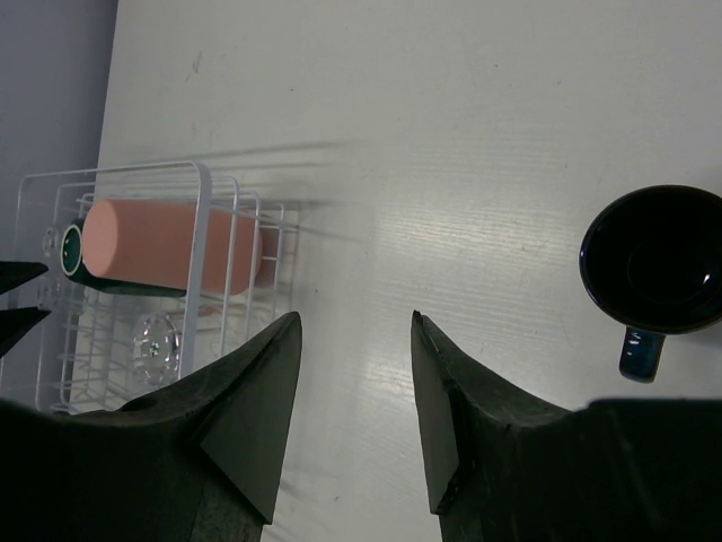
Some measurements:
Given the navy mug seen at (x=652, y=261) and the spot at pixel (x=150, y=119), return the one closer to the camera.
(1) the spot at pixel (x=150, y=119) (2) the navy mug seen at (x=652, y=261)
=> 2
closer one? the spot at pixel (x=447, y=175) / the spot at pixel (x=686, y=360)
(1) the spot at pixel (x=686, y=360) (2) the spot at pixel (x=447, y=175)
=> 1
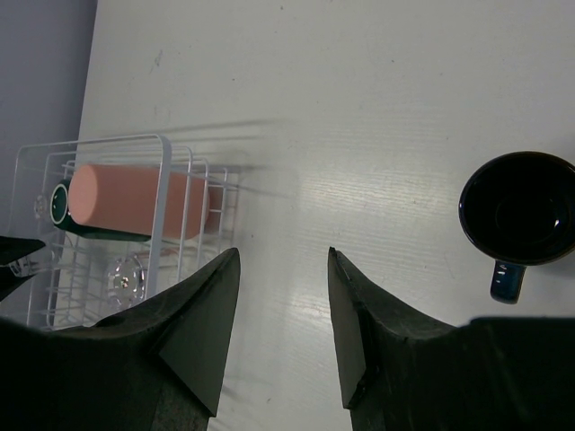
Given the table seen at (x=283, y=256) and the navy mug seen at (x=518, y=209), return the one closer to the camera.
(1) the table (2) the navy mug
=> 2
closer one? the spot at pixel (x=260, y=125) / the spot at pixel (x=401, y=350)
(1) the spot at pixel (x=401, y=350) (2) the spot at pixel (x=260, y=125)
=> 1
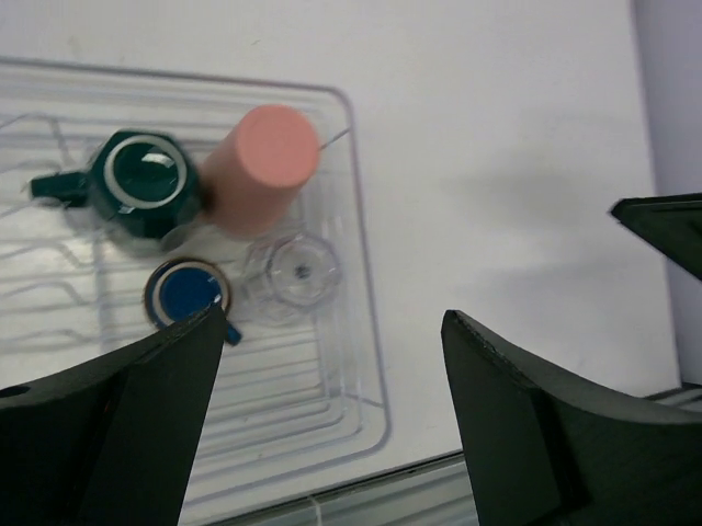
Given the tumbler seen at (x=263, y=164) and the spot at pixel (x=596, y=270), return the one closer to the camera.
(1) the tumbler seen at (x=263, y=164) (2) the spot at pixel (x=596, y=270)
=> 1
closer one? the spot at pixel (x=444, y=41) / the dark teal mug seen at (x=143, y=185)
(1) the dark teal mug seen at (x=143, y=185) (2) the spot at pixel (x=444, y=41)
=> 1
